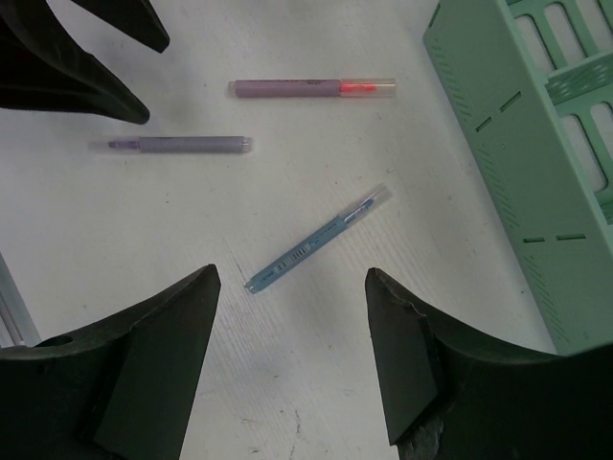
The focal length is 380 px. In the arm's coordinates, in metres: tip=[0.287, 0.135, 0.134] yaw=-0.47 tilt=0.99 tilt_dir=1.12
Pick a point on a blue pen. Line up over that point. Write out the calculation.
Blue pen: at (316, 240)
Where the gripper would land: (302, 276)
Gap right in the picture ~ 0.010 m
Gap up in the picture ~ 0.025 m
Picture right, in the arm's axes = (cos(yaw), sin(yaw)) = (cos(-0.47), sin(-0.47)) = (0.892, -0.453)
Picture up, in the arm's axes = (-sin(yaw), cos(yaw)) = (0.453, 0.892)
Move = gap right * picture right + gap up * picture up = 0.010 * (0.892, -0.453) + 0.025 * (0.453, 0.892) = (0.020, 0.018) m
Target = tip + move = (0.287, 0.135) + (0.020, 0.018) = (0.307, 0.153) m
Distance to move = sqrt(0.020**2 + 0.018**2) = 0.027 m
Lined up already (within 0.02 m)? 0.027 >= 0.02, so no
